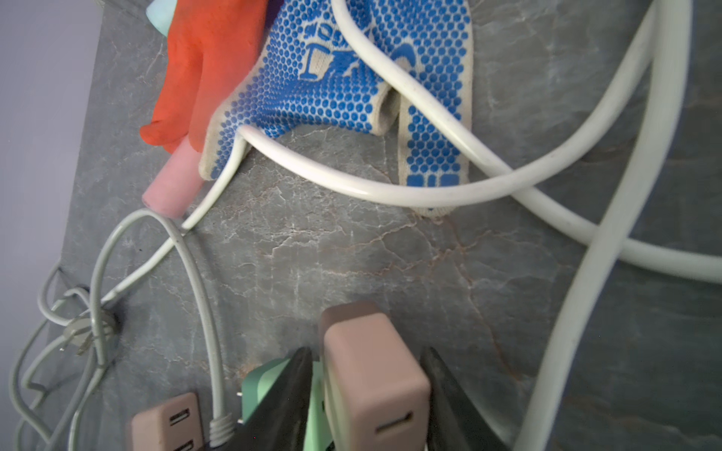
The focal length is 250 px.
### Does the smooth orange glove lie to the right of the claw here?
No.

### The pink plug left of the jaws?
Yes.

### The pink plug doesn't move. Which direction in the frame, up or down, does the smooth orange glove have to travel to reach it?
Down.

